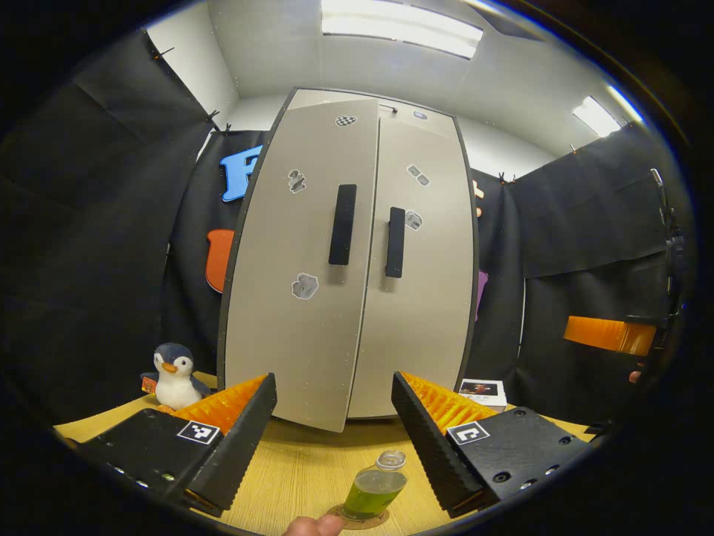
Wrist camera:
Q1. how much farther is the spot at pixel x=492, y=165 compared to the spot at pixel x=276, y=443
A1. About 98.9 cm

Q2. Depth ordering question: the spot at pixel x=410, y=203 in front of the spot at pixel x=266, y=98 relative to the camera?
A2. Yes

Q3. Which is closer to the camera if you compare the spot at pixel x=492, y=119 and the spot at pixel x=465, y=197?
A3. The spot at pixel x=465, y=197

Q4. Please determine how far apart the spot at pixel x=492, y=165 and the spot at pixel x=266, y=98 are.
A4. About 187.8 cm

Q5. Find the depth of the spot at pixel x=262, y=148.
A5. About 47.8 cm

